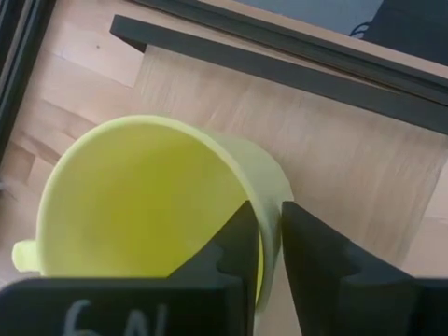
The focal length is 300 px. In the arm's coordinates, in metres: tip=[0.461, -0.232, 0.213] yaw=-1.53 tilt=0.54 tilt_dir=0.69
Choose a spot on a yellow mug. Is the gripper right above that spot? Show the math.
Yellow mug: pixel (133, 197)
Where the gripper would land: (273, 218)
Error right in the picture ≈ -0.069 m
Error up in the picture ≈ 0.006 m
Picture right, in the arm's axes = (cos(yaw), sin(yaw)) = (cos(-1.53), sin(-1.53)) = (0.041, -0.999)
Picture up, in the arm's axes = (-sin(yaw), cos(yaw)) = (0.999, 0.041)
Move = error right × picture right + error up × picture up = -0.069 × (0.041, -0.999) + 0.006 × (0.999, 0.041) = (0.003, 0.069) m
New position = tip + move = (0.461, -0.232) + (0.003, 0.069) = (0.464, -0.163) m
Distance to move = √(0.003² + 0.069²) = 0.069 m
Lined up (within 0.02 m)? 0.069 ≥ 0.02, so no
